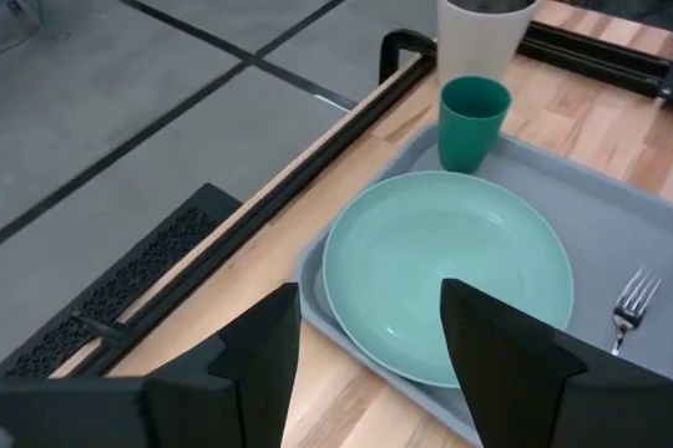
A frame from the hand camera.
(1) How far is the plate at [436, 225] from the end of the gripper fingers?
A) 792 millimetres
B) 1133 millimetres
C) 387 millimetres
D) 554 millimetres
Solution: C
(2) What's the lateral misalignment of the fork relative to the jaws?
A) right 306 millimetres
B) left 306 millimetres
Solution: A
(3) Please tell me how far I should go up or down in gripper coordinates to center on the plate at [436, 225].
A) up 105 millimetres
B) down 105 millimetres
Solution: B
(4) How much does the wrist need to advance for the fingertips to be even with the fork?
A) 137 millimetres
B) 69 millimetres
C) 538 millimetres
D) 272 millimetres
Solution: D
